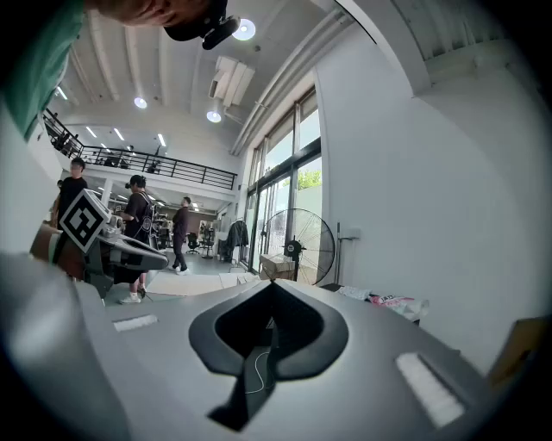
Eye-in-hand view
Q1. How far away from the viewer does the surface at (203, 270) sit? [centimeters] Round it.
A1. Looks like 294 centimeters.

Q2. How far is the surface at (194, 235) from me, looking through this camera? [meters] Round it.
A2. The camera is 5.14 meters from the surface at (194, 235).

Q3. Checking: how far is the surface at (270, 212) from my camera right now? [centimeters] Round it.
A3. Somewhere near 288 centimeters.

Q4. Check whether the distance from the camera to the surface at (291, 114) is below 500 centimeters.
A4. yes

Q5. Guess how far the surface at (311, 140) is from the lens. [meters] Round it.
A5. The surface at (311, 140) sits about 2.09 meters away.

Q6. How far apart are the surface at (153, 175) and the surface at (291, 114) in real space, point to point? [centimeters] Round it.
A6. Around 491 centimeters.

